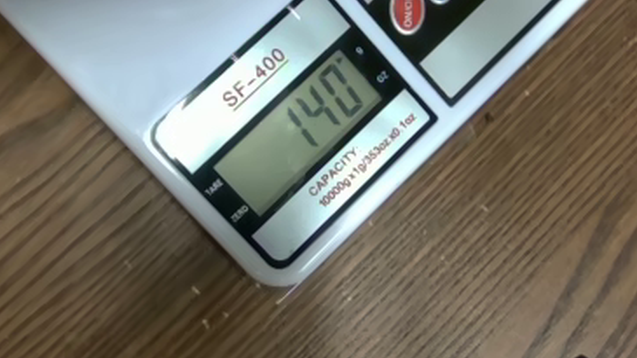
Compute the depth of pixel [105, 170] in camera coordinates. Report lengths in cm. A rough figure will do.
18 centimetres
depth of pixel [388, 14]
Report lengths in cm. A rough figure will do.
17 centimetres
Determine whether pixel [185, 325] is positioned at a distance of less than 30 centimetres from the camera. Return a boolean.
true
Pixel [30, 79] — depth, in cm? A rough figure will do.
18 centimetres
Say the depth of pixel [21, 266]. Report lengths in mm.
169 millimetres
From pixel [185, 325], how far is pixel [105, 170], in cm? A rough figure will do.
6 centimetres
